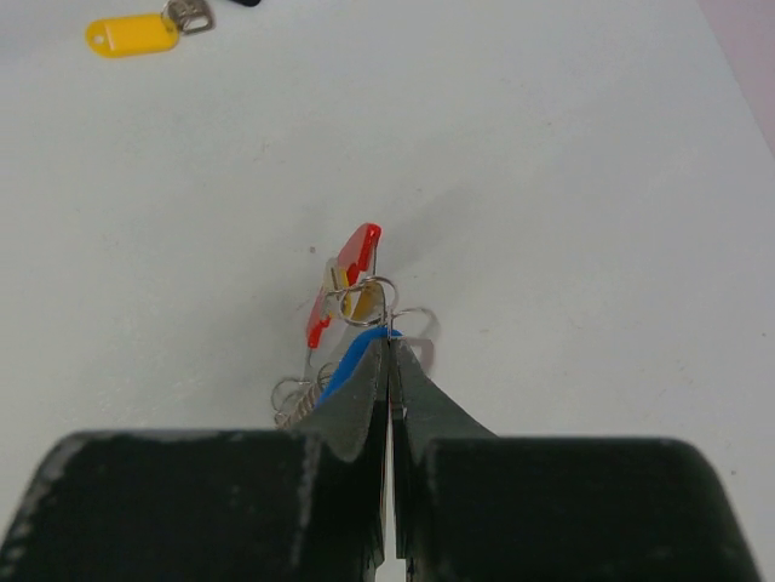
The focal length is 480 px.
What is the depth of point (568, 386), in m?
0.359
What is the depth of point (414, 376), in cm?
10.8
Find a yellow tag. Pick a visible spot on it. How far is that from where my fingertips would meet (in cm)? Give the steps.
Where the fingertips would meet: at (388, 347), depth ≈ 14.9 cm
Yellow tag: at (147, 33), depth ≈ 27.1 cm
Ahead = object depth − fingertip depth = 27.1 − 14.9 = 12.2 cm
Right of the fingertips ≈ -14.1 cm
Down from the fingertips ≈ -16.7 cm
Distance = √(ahead² + right² + down²) = √(12.2² + (-14.1)² + (-16.7)²) = 25.0 cm
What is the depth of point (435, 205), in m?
0.332
